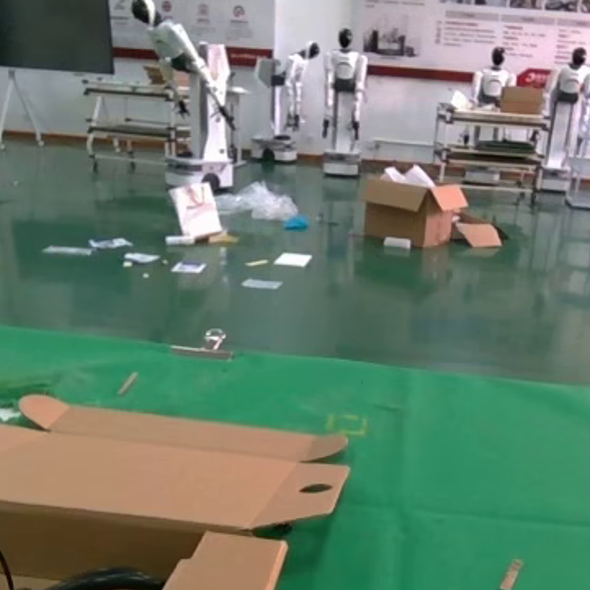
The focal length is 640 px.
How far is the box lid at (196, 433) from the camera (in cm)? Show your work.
Physical span ≈ 29.4 cm
Opposite edges: (20, 410), (338, 452)
Span in the image = √((338 - 20)² + (452 - 410)²) = 321 px
Depth = focal length × physical span / span in the image = 640 × 29.4 / 321 = 58.6 cm
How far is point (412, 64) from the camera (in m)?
5.647
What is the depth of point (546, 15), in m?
5.402
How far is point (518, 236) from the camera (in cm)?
448.1
